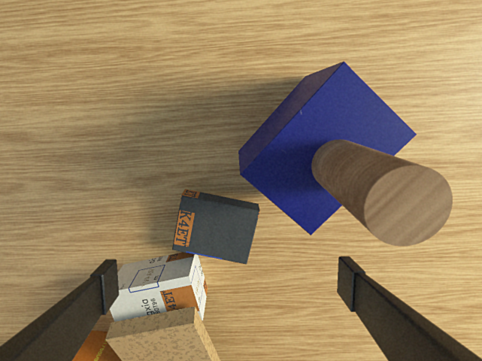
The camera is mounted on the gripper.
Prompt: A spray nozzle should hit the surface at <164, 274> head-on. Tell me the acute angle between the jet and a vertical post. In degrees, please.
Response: 90°

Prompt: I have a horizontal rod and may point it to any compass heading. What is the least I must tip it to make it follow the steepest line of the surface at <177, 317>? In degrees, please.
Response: 75°

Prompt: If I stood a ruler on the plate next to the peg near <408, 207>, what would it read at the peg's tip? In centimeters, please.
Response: 6.2 centimeters

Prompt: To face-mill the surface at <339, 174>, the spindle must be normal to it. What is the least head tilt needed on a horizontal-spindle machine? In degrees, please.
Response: 0°

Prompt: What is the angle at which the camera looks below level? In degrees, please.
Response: 75°

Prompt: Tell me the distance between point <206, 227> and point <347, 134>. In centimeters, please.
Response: 12.6 centimeters

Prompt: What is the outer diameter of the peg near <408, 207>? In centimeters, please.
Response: 2.6 centimeters

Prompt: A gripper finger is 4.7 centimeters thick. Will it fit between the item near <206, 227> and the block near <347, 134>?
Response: No

